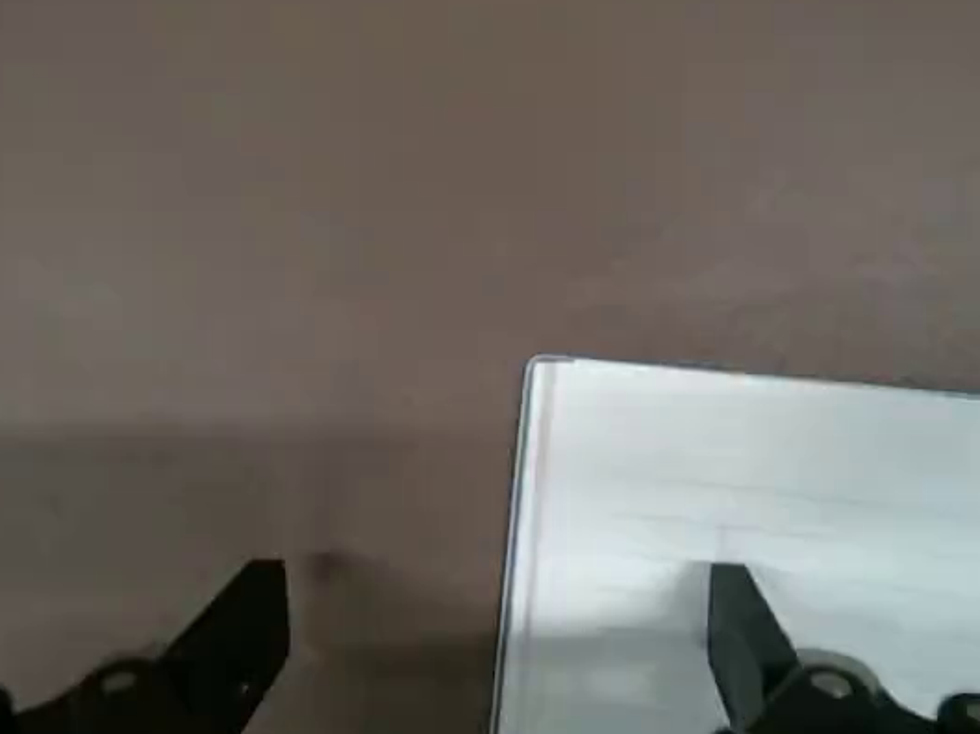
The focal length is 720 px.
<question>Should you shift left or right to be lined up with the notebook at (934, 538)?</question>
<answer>right</answer>
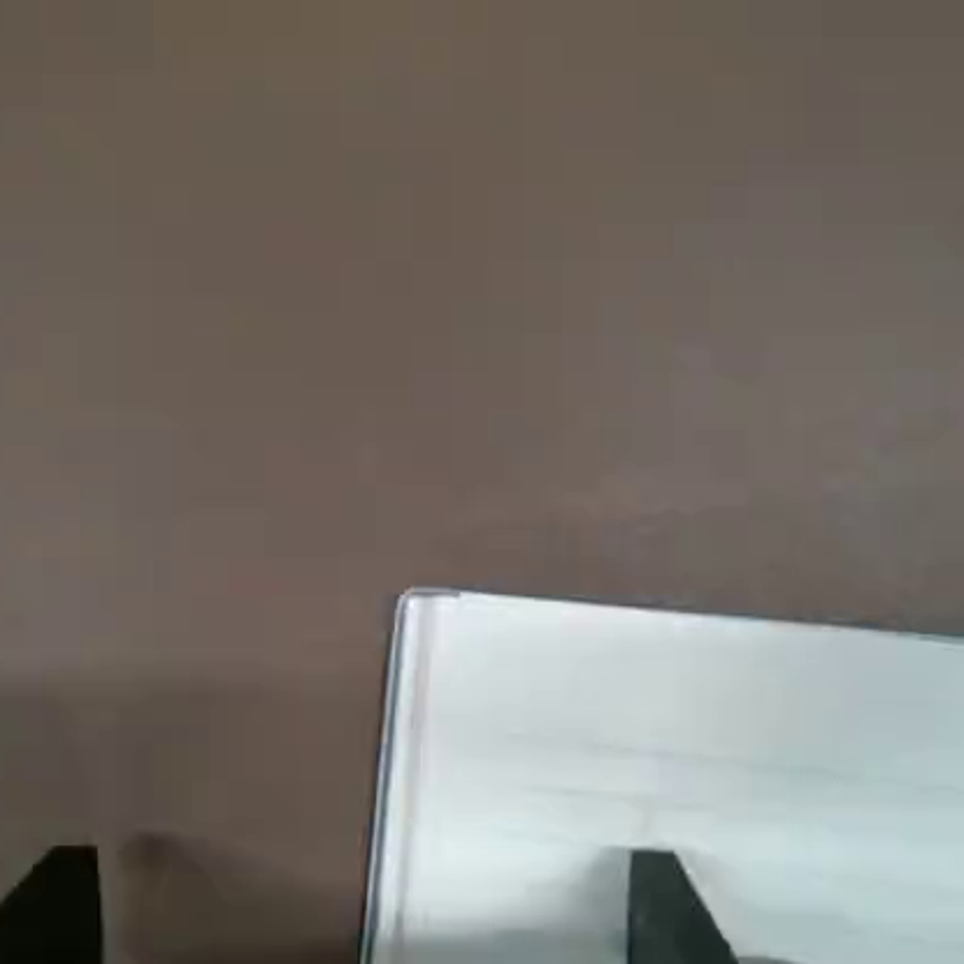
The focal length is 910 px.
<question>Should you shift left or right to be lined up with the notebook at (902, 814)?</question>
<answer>right</answer>
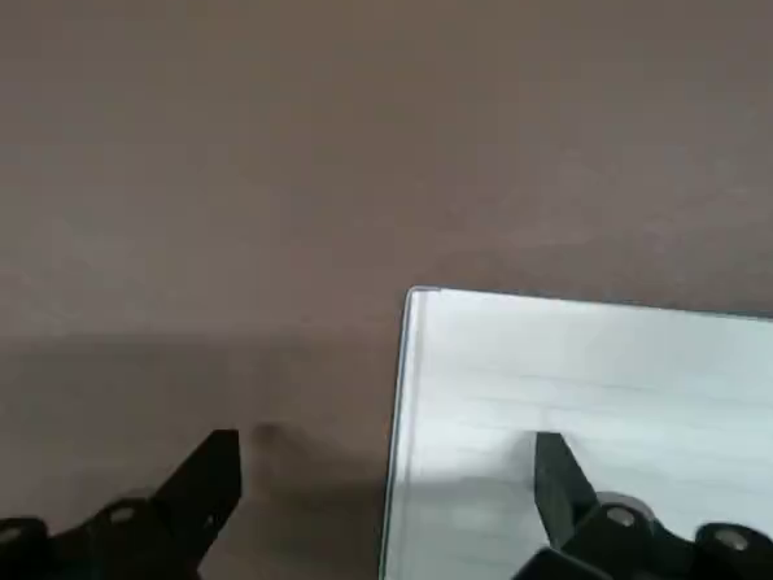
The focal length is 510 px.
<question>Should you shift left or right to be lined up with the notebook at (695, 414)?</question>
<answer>right</answer>
